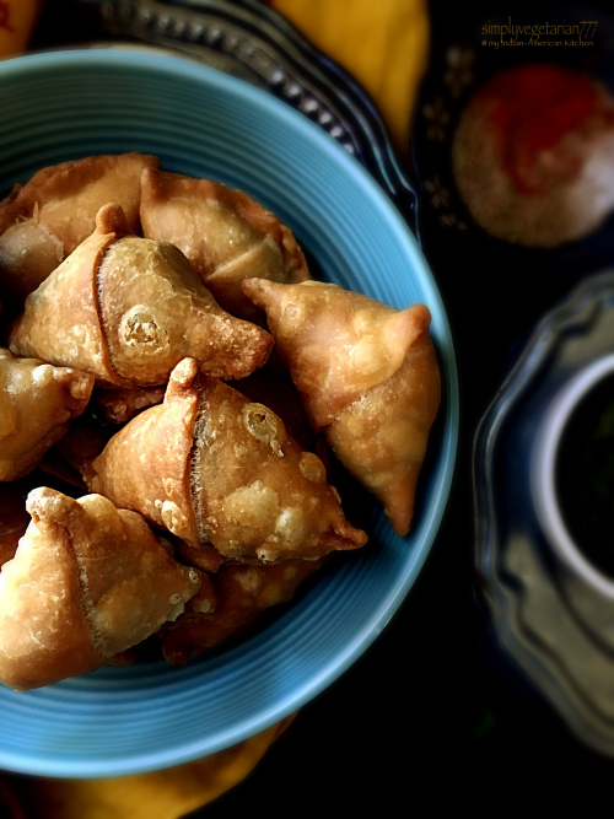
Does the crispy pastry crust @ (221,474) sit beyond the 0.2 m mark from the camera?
Yep.

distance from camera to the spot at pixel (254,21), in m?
0.411 m from the camera.

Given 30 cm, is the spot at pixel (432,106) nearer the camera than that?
Nope.

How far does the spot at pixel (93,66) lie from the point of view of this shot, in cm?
The camera is 34.2 cm from the spot at pixel (93,66).

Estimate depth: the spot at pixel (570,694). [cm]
Approximately 38.4 cm.

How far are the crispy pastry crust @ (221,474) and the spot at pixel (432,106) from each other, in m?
Just about 0.181 m.

